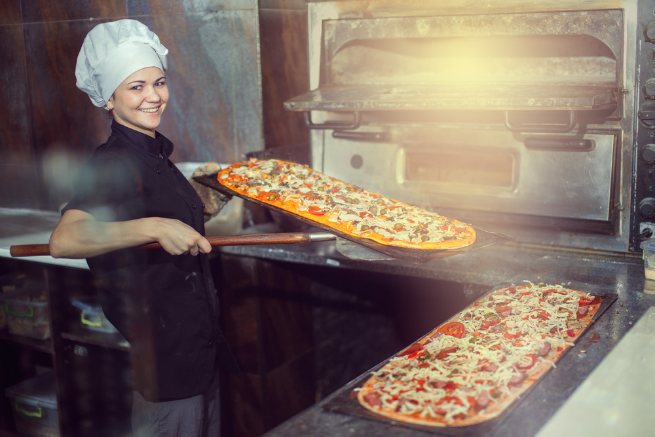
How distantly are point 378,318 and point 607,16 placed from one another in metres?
1.87

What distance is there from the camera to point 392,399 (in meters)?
1.32

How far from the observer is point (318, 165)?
2965 mm

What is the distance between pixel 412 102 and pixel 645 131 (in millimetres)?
925

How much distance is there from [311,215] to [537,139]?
3.33 feet

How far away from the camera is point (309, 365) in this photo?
10.5ft

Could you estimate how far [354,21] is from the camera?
269 cm

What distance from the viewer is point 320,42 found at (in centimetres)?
280

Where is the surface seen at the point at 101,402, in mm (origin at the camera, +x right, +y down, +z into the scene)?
(-1157, 944, 2816)

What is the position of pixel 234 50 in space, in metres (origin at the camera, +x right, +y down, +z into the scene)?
(-0.49, -0.89, 2.93)

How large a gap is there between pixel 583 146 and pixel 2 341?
299 centimetres

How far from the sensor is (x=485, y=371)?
143cm

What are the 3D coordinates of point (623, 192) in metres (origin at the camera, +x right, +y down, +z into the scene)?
(1.23, -0.11, 2.27)

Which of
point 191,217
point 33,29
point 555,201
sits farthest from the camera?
point 33,29

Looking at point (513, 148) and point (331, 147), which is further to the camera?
point (331, 147)

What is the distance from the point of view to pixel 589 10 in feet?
7.14

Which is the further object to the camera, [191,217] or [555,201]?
[555,201]

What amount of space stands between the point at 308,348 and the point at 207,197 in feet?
3.88

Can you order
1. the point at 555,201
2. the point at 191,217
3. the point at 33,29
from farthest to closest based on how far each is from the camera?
the point at 33,29
the point at 555,201
the point at 191,217

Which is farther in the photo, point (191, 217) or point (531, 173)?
point (531, 173)

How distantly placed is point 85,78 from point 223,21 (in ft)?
4.12

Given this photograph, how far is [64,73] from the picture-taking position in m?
2.94

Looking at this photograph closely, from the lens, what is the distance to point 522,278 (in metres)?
2.13
